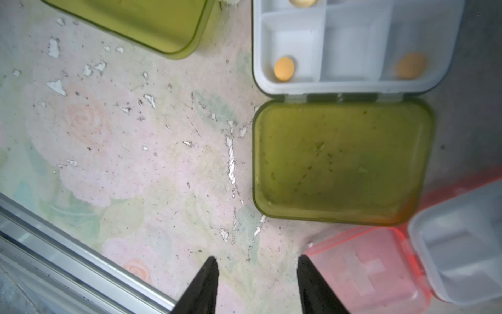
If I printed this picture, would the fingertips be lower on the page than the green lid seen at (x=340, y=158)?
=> Yes.
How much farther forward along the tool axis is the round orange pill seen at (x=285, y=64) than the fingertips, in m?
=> The round orange pill seen at (x=285, y=64): 0.053 meters.
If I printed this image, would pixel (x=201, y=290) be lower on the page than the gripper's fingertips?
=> Yes.
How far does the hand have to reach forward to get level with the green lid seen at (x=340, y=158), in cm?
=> The green lid seen at (x=340, y=158): 4.1 centimeters.
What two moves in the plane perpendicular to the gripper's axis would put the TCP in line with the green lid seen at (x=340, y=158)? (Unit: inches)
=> Aligning the claw with the green lid seen at (x=340, y=158) in the gripper frame takes 2.2 inches to the right and 1.5 inches up.
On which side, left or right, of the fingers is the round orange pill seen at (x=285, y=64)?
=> It's right for the round orange pill seen at (x=285, y=64).
